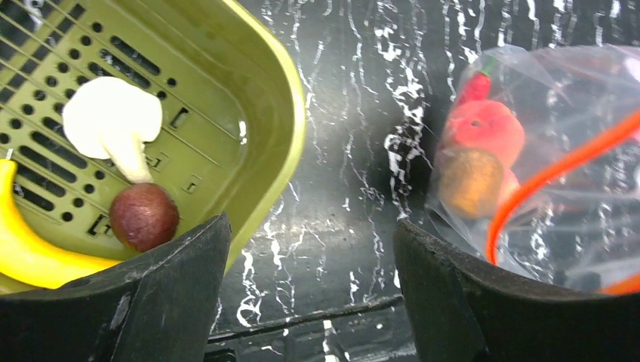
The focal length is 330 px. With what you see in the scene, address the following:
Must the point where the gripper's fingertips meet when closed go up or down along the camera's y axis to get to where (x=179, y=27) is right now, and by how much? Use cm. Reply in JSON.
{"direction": "up", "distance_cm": 14.9}

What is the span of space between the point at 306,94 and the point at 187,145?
144 mm

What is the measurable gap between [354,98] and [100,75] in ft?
0.868

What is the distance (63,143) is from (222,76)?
6.07 inches

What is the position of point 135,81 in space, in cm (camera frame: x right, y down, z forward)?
(-17.0, -9.7, 30.7)

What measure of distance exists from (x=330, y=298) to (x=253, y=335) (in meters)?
0.102

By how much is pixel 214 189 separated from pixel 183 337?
24.5 centimetres

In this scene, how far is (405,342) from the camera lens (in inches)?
17.54

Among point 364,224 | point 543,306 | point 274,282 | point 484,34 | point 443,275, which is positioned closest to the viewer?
point 543,306

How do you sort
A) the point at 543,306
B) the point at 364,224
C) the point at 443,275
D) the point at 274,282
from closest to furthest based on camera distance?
the point at 543,306 → the point at 443,275 → the point at 274,282 → the point at 364,224

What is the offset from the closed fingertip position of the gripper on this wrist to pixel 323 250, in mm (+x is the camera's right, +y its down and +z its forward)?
(13, 61, 248)

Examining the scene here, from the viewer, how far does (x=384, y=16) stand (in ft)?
1.306

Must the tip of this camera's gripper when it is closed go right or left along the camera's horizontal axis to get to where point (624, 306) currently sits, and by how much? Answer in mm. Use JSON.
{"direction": "right", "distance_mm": 41}

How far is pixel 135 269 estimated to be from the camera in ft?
0.282

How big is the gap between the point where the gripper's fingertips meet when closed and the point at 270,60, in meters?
0.116

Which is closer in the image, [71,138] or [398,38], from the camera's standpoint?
[71,138]

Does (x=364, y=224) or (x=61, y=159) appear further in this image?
(x=364, y=224)

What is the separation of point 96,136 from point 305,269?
256 mm

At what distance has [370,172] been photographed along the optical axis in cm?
40.9

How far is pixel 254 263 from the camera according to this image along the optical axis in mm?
374

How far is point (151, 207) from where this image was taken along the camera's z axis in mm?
271

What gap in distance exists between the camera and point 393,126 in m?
0.413

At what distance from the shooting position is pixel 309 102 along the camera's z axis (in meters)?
0.379

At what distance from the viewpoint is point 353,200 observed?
1.328ft

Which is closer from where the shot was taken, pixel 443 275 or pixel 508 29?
pixel 443 275

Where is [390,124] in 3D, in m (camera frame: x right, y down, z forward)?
(0.096, -0.076, 0.412)

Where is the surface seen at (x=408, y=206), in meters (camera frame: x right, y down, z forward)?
(0.124, 0.029, 0.429)
